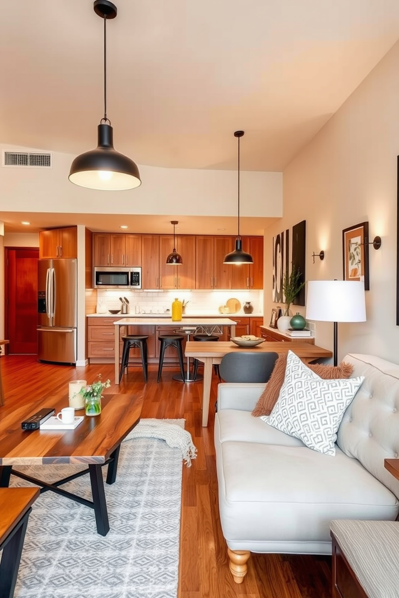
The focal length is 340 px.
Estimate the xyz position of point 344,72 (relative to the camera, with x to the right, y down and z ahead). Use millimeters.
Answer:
(1082, -1688, 2514)

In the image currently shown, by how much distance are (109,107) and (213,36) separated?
1.32 metres

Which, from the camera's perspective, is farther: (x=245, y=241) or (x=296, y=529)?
(x=245, y=241)

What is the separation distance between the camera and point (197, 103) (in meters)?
3.00

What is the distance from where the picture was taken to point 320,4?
1908 millimetres

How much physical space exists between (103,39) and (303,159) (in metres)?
2.52

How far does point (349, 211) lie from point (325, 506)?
2309 mm

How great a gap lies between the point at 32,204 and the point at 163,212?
181 cm

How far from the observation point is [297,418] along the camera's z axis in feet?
5.90

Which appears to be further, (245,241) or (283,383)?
(245,241)

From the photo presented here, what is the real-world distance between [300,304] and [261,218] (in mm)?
1609

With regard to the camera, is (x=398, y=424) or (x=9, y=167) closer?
(x=398, y=424)

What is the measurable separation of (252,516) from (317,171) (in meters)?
3.28

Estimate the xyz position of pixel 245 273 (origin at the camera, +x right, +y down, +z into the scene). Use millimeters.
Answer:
(892, -495, 6523)

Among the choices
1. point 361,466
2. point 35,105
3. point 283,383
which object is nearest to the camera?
point 361,466

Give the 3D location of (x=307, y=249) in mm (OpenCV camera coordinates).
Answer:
(1224, -561, 3803)

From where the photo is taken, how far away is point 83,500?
1.74 m

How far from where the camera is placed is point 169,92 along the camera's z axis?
9.34 feet

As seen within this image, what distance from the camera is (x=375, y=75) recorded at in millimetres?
2396

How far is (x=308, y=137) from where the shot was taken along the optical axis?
365 centimetres

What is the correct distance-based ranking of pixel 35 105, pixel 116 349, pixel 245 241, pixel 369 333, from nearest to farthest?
pixel 369 333 → pixel 35 105 → pixel 116 349 → pixel 245 241

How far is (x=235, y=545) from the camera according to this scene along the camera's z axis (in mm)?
1352

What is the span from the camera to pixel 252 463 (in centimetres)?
151
